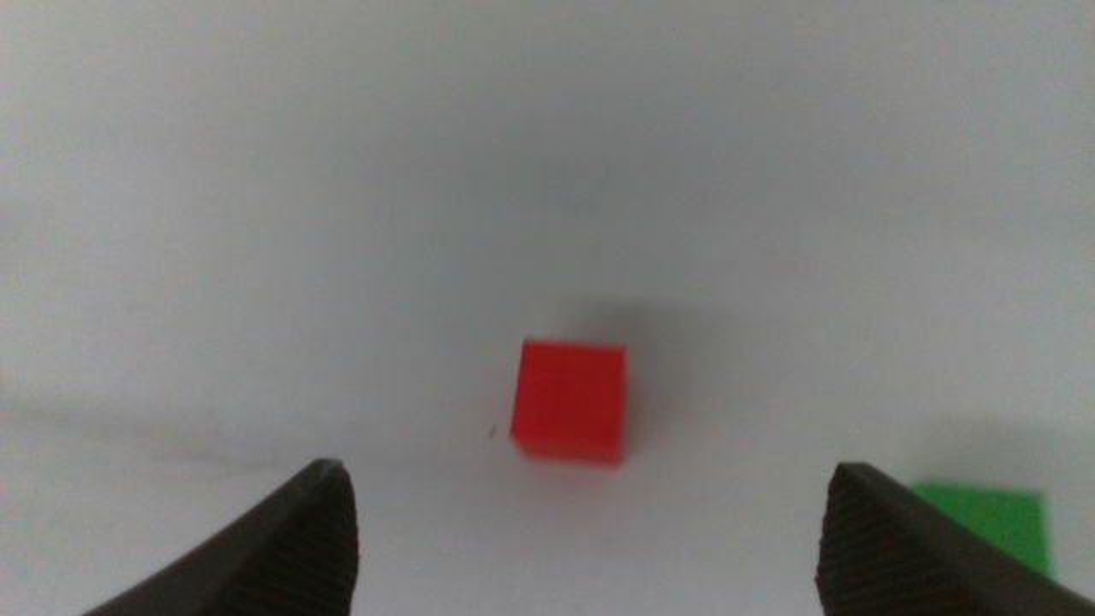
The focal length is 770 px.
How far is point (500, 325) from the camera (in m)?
0.434
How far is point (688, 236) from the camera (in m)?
0.447
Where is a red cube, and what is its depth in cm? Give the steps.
Position in the image: (568, 408)
Opposite edges: (515, 396), (621, 405)
Span in pixels = √((621 − 515)² + (405 − 396)²) = 106 px
Actual span ≈ 5.0 cm
Depth = focal length × actual span ÷ span in pixels = 770 × 5.0 ÷ 106 = 36.3 cm
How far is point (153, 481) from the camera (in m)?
0.415
